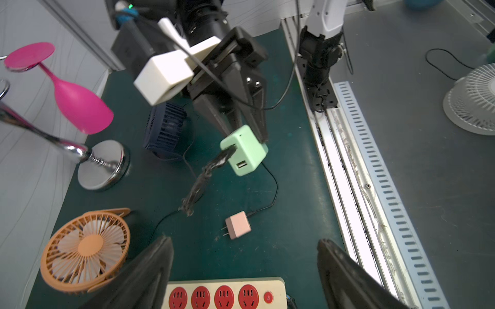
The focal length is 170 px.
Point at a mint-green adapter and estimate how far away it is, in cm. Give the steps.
Pixel: (245, 151)
Opposite edges: (233, 131), (256, 168)
Size in pixels = √((256 - 233)² + (168 - 131)²) = 44 px
Physical size ≈ 4.0 cm
Depth = focal length × physical size / size in pixels = 170 × 4.0 / 44 = 15.5 cm
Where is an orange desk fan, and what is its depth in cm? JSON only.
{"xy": [85, 251], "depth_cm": 31.4}
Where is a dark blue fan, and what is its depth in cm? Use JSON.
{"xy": [166, 128], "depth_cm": 40.2}
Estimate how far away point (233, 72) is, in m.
0.171
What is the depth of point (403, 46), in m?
0.505
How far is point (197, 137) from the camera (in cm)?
49.6
